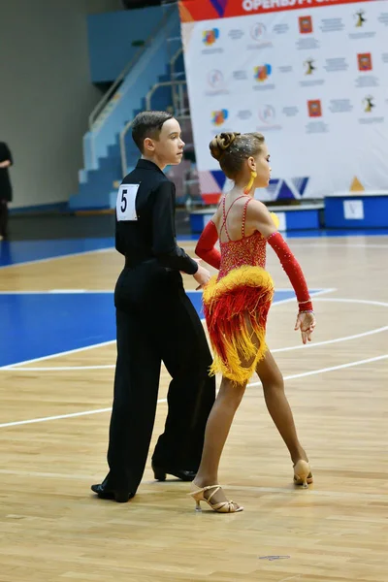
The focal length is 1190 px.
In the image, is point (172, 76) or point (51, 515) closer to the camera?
point (51, 515)

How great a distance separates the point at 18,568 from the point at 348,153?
12863mm

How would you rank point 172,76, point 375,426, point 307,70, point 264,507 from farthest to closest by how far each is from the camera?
1. point 172,76
2. point 307,70
3. point 375,426
4. point 264,507

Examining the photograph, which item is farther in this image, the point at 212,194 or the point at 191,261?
the point at 212,194

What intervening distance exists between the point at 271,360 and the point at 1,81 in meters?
20.7

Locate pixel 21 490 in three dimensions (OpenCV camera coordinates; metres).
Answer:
(-0.70, 0.82, 4.88)

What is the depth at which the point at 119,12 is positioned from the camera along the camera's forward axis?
25656 mm

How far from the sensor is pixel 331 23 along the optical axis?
52.5ft

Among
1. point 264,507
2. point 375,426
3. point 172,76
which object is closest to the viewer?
point 264,507

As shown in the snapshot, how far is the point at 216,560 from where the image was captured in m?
3.82

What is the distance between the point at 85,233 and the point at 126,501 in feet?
47.6

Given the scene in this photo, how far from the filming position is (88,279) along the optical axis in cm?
1269

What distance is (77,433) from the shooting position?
19.3 feet

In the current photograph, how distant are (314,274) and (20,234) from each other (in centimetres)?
904

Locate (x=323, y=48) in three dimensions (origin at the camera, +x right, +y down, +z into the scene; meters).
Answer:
(1.75, -3.27, 16.11)

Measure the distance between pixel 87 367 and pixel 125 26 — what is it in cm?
1888

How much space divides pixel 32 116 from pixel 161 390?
19.3 meters

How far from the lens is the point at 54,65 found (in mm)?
25719

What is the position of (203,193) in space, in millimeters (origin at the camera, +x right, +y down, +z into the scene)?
(134, -1419, 17359)

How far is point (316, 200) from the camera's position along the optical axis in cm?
1691

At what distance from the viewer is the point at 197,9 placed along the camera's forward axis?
56.1 ft

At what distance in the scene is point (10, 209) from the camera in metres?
25.2
